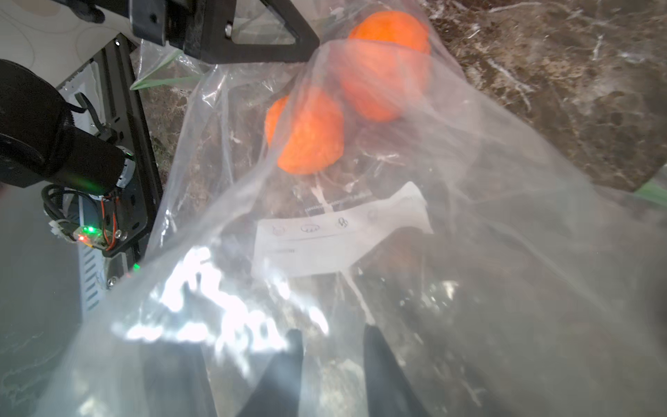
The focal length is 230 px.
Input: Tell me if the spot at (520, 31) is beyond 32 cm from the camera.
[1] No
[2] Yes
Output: [1]
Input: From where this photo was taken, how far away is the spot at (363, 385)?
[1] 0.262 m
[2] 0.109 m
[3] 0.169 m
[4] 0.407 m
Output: [3]
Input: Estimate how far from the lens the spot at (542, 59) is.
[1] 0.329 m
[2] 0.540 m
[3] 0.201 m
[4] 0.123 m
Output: [3]
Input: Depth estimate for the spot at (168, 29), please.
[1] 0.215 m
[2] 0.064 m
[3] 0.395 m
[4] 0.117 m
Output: [4]
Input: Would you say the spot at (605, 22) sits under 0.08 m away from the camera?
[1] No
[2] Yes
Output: [1]
